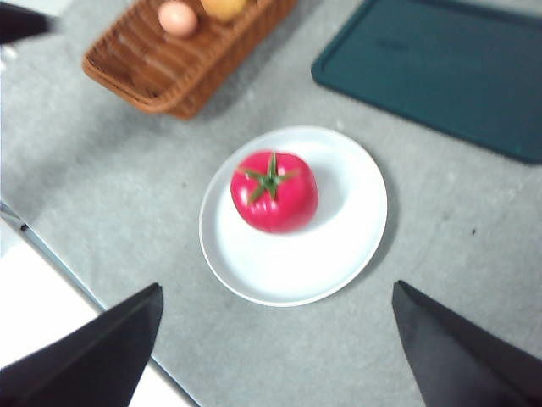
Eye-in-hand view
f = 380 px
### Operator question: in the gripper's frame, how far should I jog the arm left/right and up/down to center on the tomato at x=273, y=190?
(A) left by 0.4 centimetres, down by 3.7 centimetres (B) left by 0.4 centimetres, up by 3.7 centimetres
(A) left by 0.4 centimetres, down by 3.7 centimetres

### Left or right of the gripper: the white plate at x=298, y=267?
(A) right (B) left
(A) right

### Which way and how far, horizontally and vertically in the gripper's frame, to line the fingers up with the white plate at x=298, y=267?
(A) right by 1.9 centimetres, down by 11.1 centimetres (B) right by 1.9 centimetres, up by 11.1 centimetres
(A) right by 1.9 centimetres, down by 11.1 centimetres

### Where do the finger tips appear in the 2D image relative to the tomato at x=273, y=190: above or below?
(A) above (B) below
(B) below

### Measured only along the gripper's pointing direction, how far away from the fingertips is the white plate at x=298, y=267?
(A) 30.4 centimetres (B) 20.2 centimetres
(B) 20.2 centimetres

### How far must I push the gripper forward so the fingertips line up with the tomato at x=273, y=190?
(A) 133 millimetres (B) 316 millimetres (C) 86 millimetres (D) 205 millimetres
(D) 205 millimetres

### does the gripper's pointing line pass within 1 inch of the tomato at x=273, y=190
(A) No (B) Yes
(A) No

